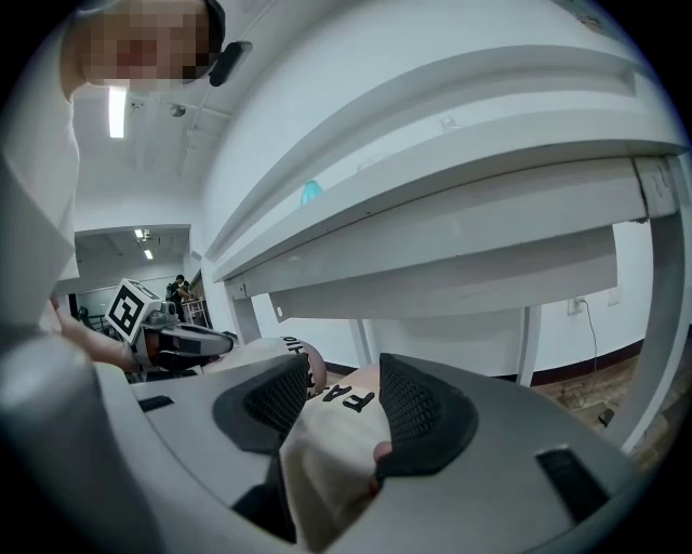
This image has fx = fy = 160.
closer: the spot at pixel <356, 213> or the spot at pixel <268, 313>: spot at pixel <356, 213>
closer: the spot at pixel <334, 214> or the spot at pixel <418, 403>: spot at pixel <418, 403>
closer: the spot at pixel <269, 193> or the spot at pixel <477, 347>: spot at pixel <477, 347>
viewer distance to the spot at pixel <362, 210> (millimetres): 110
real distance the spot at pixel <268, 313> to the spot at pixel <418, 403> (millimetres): 1646
